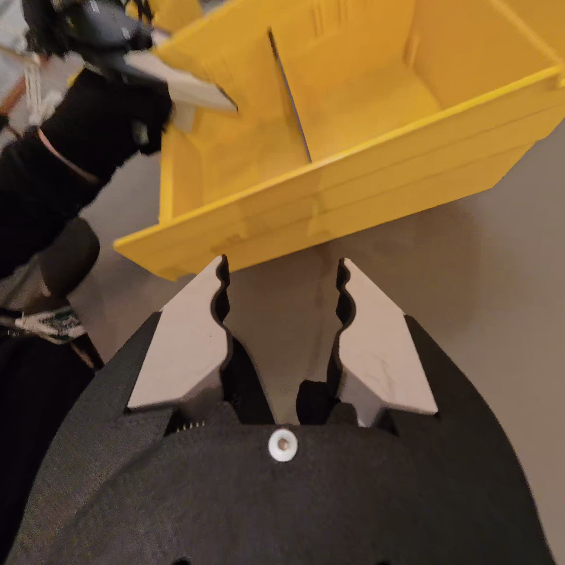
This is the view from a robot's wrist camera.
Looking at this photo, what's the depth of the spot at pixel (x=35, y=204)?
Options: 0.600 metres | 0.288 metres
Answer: 0.288 metres
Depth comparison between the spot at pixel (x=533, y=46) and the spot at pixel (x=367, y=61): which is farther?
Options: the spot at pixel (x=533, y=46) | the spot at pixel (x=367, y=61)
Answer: the spot at pixel (x=367, y=61)
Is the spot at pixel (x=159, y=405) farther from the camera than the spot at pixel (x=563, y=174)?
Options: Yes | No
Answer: No
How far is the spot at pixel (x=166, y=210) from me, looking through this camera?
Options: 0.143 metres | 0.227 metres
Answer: 0.227 metres
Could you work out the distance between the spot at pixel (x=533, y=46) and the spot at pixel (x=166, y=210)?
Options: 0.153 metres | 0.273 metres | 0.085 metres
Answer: 0.273 metres
